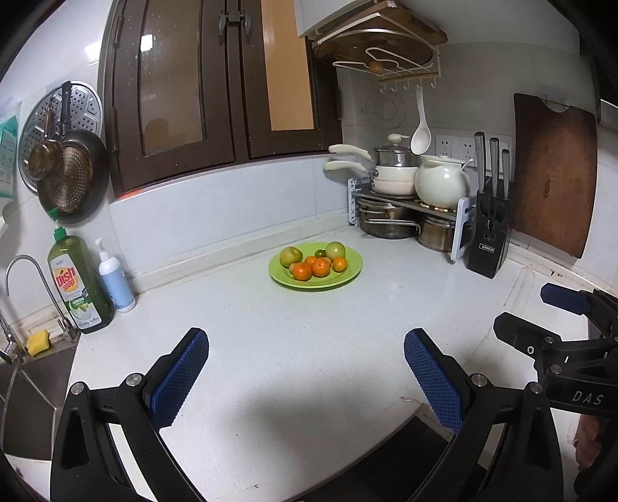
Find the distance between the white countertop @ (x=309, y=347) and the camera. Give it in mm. Its depth is about 352 millimetres.
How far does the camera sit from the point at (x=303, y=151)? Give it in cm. 73.0 centimetres or so.
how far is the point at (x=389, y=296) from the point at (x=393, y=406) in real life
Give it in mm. 243 millimetres
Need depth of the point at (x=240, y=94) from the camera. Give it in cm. The camera is 54.9 centimetres from the point at (x=240, y=94).
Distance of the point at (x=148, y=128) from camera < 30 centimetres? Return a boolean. False
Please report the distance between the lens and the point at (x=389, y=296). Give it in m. It's roughly 0.450 metres from the lens.
